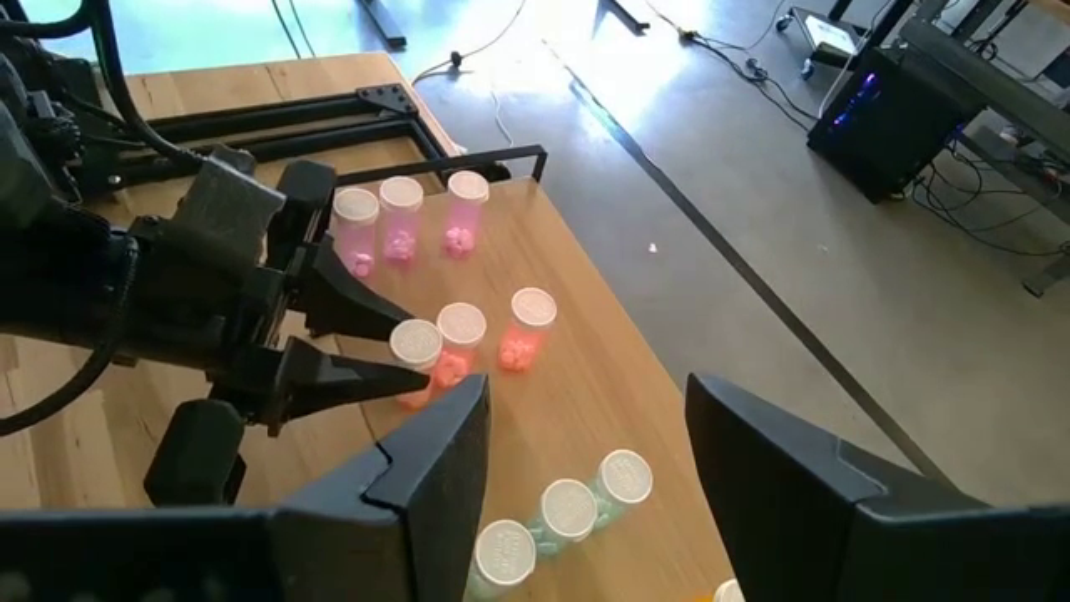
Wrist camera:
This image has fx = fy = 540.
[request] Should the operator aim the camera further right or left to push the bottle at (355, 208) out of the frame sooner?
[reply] Right
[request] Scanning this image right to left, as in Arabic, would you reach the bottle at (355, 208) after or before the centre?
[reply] After
